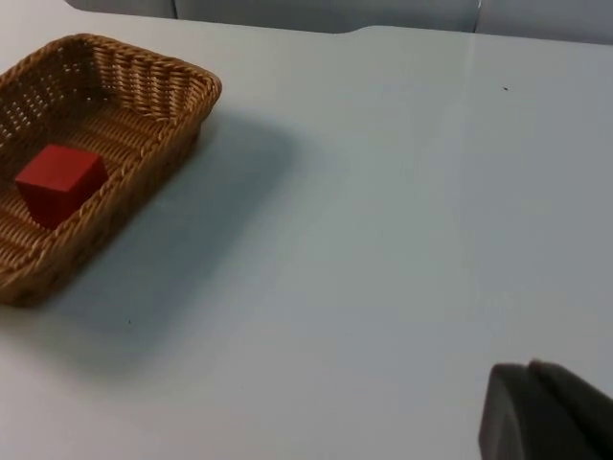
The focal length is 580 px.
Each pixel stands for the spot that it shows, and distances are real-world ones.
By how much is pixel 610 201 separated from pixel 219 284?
0.366 metres

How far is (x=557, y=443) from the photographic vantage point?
87 millimetres

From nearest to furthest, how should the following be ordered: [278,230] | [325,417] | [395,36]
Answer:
[325,417], [278,230], [395,36]

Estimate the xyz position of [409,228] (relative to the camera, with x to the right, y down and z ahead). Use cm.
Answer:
(9.3, -1.6, 52.3)

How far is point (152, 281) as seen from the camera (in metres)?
0.484

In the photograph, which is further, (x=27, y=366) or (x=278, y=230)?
(x=278, y=230)

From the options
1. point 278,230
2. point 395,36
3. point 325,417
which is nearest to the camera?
point 325,417

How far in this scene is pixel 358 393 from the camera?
0.418m

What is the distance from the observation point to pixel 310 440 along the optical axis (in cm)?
39.6

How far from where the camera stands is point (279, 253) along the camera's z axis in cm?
50.3

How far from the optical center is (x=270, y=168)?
0.575 meters

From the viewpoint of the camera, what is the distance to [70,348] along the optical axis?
1.453ft

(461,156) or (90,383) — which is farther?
(461,156)

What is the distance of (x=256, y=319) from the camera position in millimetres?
459

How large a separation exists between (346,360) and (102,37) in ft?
1.401

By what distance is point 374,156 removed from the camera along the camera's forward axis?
1.927ft

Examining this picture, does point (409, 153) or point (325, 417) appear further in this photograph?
point (409, 153)

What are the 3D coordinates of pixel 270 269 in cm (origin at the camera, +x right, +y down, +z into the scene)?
(-2.9, 1.9, 49.1)

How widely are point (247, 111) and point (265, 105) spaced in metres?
0.022

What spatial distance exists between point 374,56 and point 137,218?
0.357m

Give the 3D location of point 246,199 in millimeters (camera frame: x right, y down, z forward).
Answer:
(-55, -44, 546)

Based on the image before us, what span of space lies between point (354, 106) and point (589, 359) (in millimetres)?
350

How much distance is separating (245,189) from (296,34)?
28.6cm
